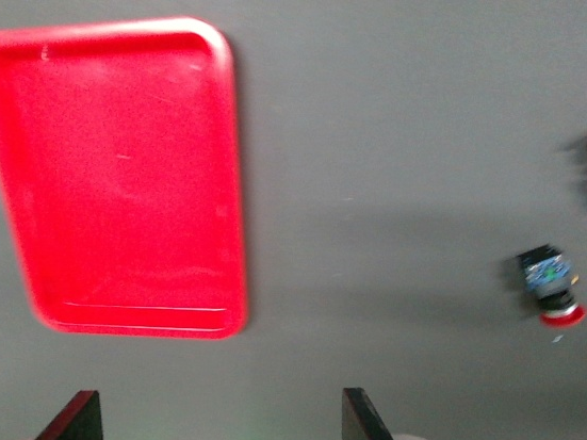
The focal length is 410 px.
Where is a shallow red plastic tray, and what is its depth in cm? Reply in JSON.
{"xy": [110, 117], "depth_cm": 43.5}
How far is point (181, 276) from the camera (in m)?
0.493
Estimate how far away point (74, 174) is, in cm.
46.5
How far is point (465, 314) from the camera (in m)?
0.459
